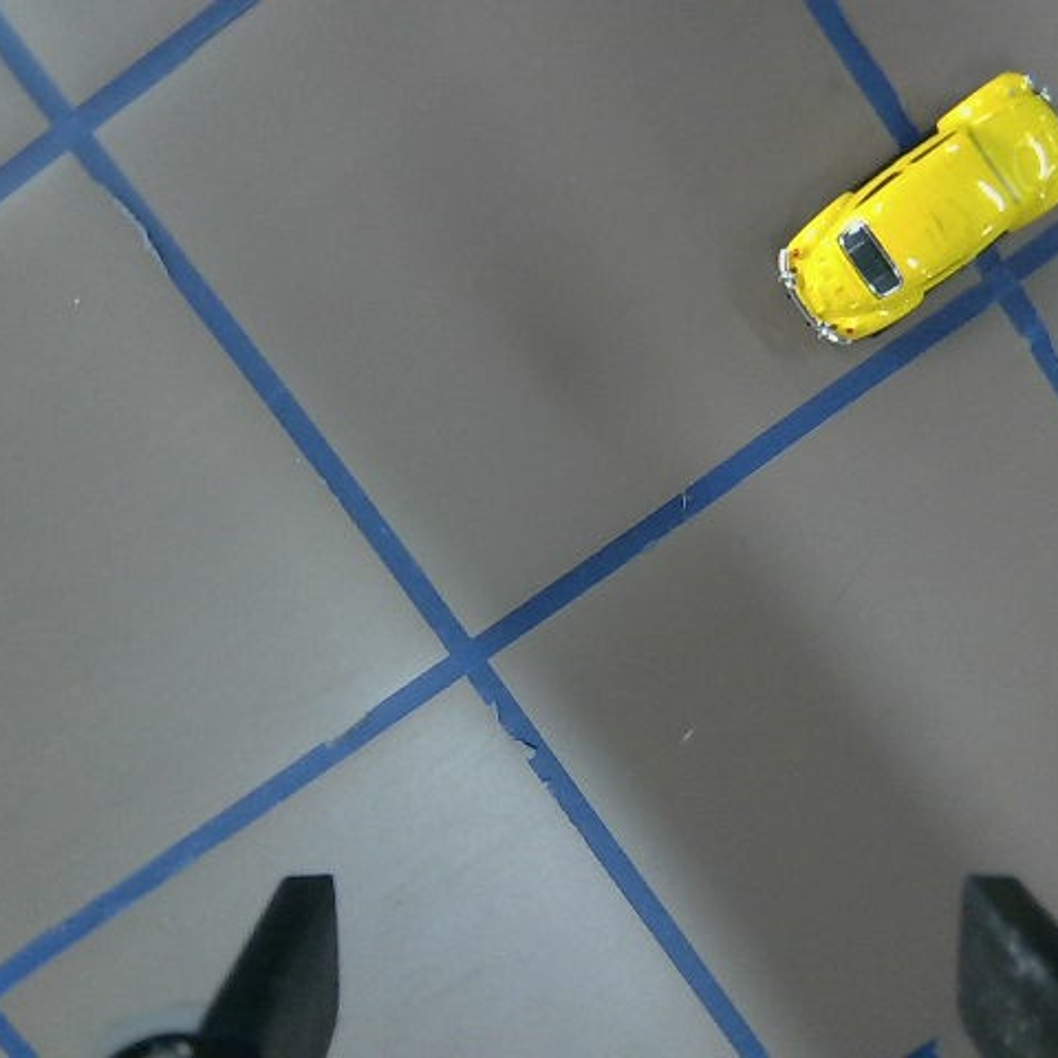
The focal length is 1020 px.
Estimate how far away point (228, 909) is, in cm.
45.3
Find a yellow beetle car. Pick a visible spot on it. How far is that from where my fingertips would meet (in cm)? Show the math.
Where the fingertips would meet: pixel (640, 898), depth: about 16.0 cm
Yellow beetle car: pixel (999, 164), depth: about 36.6 cm
Ahead = object depth - fingertip depth = 36.6 - 16.0 = 20.6 cm
Right of the fingertips: about 14.4 cm
Down from the fingertips: about -18.9 cm
Straight-line distance = sqrt(ahead^2 + right^2 + down^2) = sqrt(20.6^2 + 14.4^2 + (-18.9)^2) = 31.4 cm
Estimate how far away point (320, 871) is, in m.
0.448
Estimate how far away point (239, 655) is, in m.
0.437
